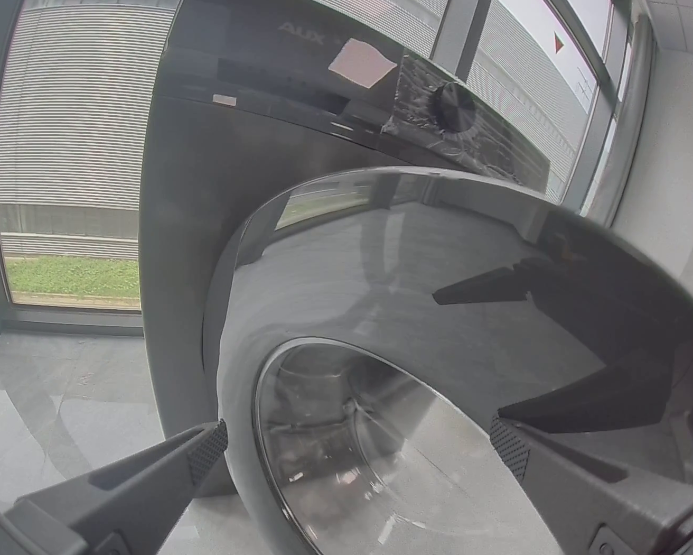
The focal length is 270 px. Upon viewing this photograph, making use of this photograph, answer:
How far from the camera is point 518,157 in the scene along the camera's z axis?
0.361 metres

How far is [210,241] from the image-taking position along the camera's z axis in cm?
24.7

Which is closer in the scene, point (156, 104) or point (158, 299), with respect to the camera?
point (156, 104)

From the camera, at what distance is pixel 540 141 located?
1223 millimetres

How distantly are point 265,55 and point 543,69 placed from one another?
1.670m

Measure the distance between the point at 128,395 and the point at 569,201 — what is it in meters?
2.550

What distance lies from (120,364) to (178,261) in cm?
76.3

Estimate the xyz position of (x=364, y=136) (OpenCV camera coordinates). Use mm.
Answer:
(18, -140, 257)

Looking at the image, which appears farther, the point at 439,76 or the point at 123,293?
the point at 123,293

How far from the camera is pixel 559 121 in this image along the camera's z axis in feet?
4.092

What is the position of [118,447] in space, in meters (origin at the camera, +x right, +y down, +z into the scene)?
(-0.551, 0.402, 0.471)

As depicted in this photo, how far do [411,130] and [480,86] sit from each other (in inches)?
41.03

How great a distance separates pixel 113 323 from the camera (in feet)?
2.531

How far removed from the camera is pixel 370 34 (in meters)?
0.213

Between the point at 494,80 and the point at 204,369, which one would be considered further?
the point at 494,80

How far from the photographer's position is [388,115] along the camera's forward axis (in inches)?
9.84

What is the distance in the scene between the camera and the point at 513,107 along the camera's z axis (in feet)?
3.450
